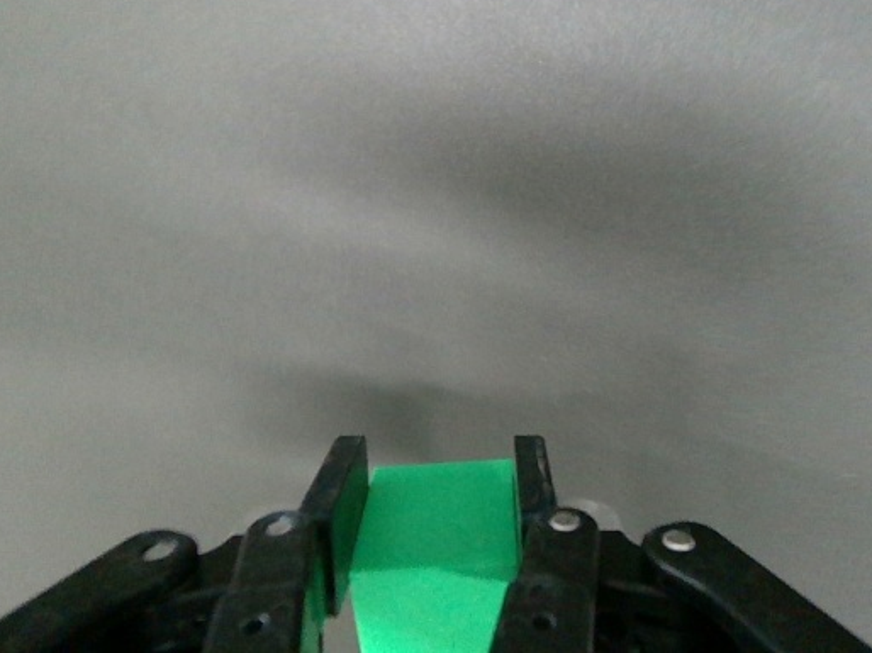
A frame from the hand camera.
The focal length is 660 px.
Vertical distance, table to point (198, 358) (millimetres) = 0
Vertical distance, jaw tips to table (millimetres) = 34
